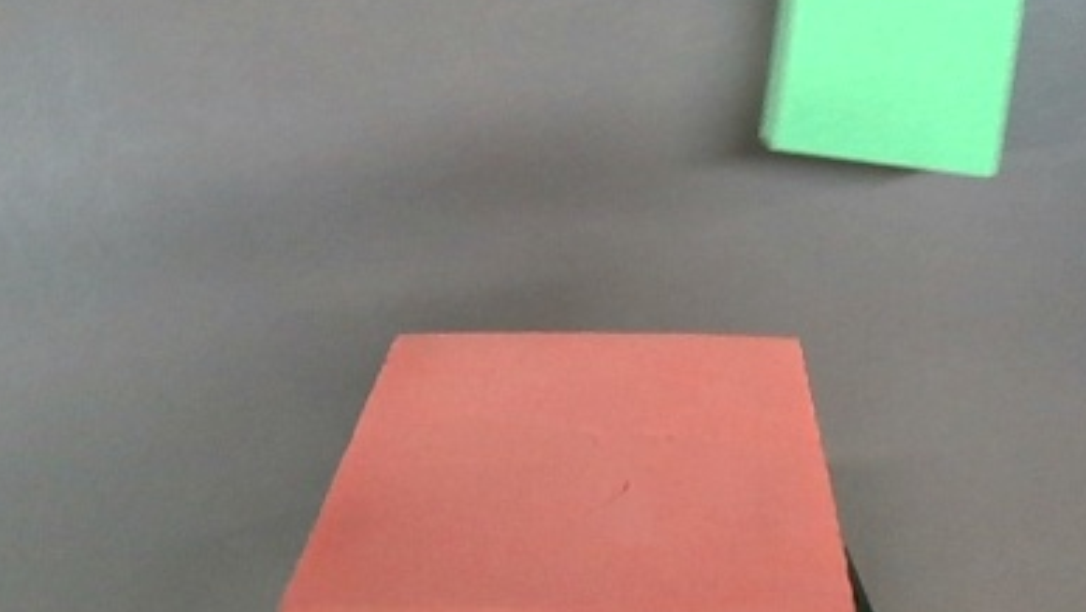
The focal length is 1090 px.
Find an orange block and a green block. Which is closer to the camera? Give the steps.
Orange block: at (573, 610), depth ≈ 11.4 cm
Green block: at (896, 26), depth ≈ 28.7 cm
Comparison: 11.4 < 28.7
Closer to the camera: orange block
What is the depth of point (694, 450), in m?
0.140
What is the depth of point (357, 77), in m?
0.356
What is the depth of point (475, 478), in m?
0.136
